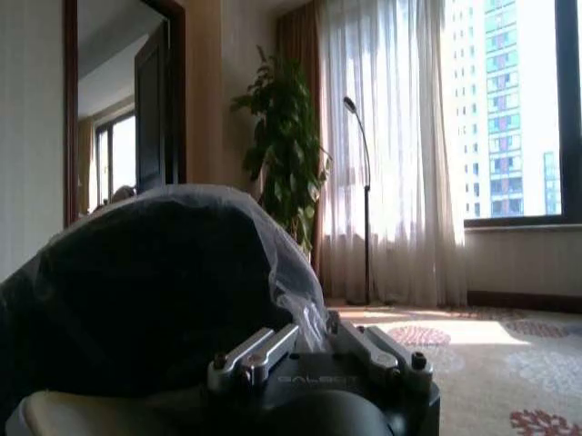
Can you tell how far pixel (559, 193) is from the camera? 222.4 centimetres
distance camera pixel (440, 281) 240.3 centimetres
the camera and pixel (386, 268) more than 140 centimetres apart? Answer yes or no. yes
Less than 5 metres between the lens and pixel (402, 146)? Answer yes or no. yes
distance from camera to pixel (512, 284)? 225.0 centimetres
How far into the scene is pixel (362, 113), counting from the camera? 286.6 centimetres
